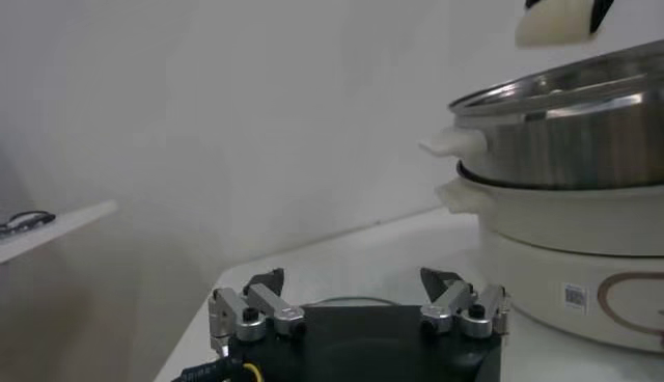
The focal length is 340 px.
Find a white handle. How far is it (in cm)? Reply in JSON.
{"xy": [458, 142], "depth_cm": 31.2}
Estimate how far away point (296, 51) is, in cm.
61.9
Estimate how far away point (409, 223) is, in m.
0.66
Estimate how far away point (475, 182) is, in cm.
32.8
